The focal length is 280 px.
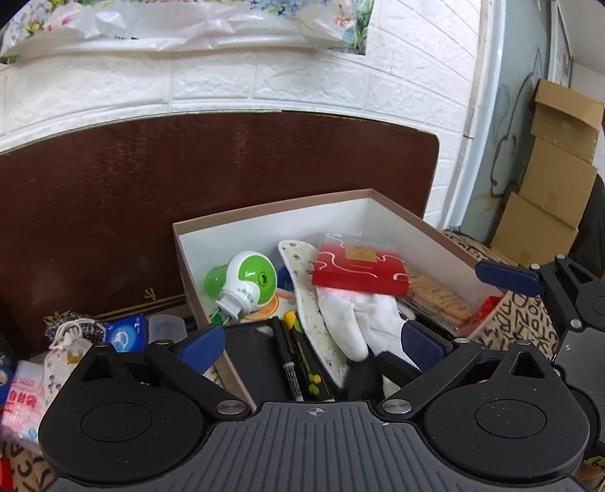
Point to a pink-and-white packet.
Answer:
(23, 397)

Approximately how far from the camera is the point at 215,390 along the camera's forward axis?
0.07 metres

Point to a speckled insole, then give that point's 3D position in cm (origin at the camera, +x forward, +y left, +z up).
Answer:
(303,288), at (30.2, 1.1, -3.5)

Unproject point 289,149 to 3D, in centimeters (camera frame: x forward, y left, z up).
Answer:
(34.0, 3.0, 13.4)

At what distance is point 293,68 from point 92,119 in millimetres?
257

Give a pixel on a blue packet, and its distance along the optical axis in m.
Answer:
[127,337], 0.258 m

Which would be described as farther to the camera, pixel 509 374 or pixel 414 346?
pixel 414 346

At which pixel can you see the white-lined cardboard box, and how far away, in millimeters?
(265,223), 361 millimeters

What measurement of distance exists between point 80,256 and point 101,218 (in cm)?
5.4

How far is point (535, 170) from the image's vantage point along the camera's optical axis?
2.901 ft

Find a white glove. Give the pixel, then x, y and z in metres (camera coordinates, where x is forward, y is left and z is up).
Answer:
(356, 318), at (0.262, -0.040, -0.059)

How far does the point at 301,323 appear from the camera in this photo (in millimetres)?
265

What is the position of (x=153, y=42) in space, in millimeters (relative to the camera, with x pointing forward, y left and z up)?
(187, 160, 213)

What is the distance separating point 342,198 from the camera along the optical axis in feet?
1.36

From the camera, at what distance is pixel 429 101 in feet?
1.66

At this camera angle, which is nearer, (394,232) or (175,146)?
(175,146)

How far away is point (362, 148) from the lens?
0.41 meters

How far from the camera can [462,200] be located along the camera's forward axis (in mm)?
754

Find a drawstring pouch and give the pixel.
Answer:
(64,356)

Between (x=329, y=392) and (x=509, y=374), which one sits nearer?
(x=509, y=374)

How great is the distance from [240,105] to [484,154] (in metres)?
0.79

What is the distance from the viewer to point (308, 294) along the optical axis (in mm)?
296

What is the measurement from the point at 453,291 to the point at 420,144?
0.964 ft
